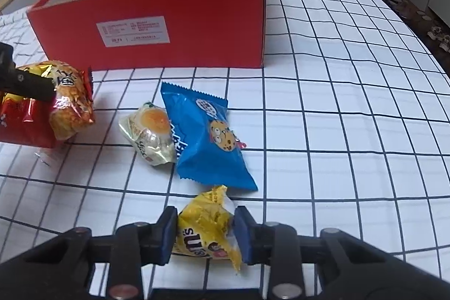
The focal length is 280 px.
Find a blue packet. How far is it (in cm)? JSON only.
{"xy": [207, 148], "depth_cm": 19.2}
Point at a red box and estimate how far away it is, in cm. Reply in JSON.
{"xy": [185, 3], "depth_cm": 24.3}
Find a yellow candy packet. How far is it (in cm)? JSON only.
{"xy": [205, 234], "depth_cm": 13.1}
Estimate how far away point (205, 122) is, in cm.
20.2
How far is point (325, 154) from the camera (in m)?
0.23
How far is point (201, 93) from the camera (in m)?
0.23
